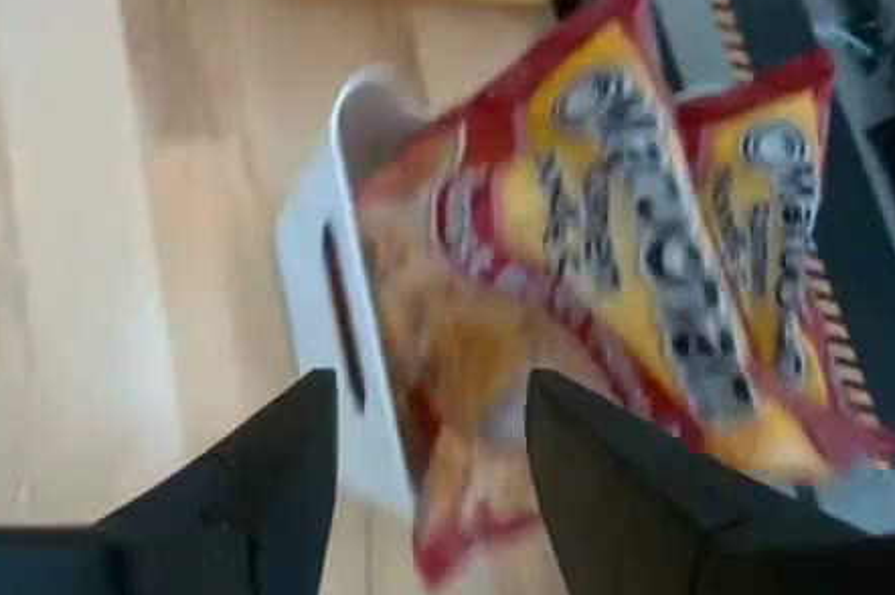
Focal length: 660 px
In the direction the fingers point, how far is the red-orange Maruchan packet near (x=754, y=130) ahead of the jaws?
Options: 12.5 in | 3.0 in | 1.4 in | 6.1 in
6.1 in
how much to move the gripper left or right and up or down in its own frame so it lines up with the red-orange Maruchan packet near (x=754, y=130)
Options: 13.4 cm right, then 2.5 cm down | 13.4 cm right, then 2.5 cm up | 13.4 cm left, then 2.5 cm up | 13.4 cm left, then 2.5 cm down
13.4 cm right, then 2.5 cm up
